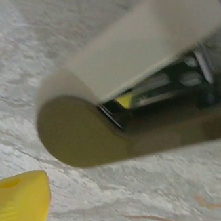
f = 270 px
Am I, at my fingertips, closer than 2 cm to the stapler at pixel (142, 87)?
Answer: nope
